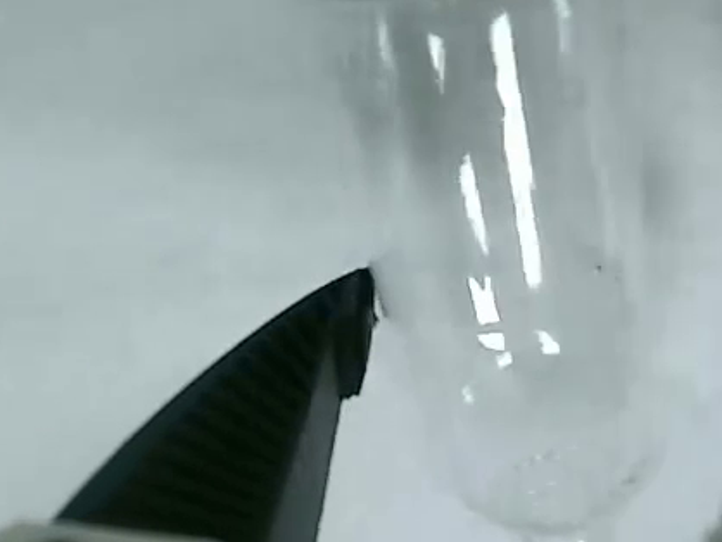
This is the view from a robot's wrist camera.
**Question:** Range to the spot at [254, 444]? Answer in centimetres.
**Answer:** Roughly 9.5 centimetres

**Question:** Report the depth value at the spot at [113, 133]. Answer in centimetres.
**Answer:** Roughly 17.7 centimetres

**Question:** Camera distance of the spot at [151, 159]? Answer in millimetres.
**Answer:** Roughly 177 millimetres

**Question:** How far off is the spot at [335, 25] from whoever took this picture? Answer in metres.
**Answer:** Roughly 0.152 metres

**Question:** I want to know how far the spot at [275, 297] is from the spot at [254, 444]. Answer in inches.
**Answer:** Roughly 3.6 inches

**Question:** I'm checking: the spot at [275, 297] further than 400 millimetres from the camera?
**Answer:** No

